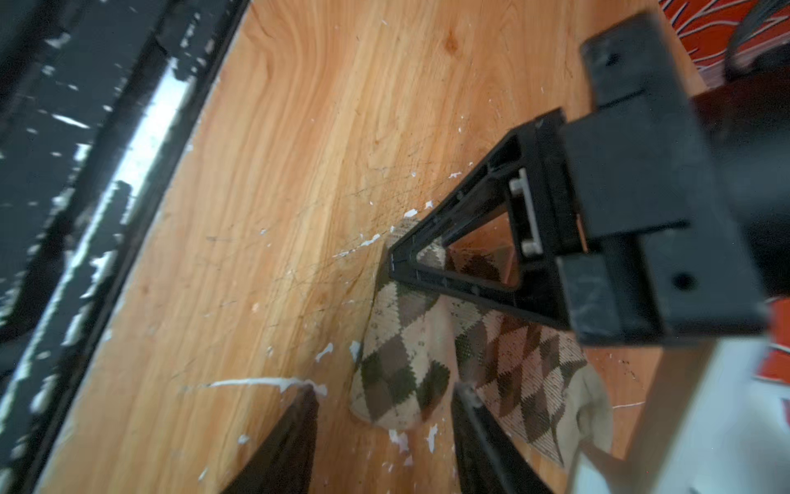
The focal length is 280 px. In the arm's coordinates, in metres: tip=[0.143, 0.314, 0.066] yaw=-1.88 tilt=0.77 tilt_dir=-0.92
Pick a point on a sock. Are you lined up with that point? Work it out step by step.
Sock: at (401, 363)
Where the gripper would land if lowered vertically: (332, 360)
Error right in the image ≈ 0.022 m
Error up in the image ≈ 0.002 m
Image right, in the arm's axes = (cos(yaw), sin(yaw)) = (cos(-1.88), sin(-1.88)) = (-0.304, -0.953)
Image up, in the arm's axes = (-sin(yaw), cos(yaw)) = (0.953, -0.304)
Move = error right * image right + error up * image up = 0.022 * (-0.304, -0.953) + 0.002 * (0.953, -0.304) = (-0.005, -0.022) m
Target = tip + move = (0.143, 0.314) + (-0.005, -0.022) = (0.138, 0.292) m
Length of the move = sqrt((-0.005)^2 + (-0.022)^2) = 0.023 m
Lined up (within 0.02 m)? 0.023 >= 0.02, so no
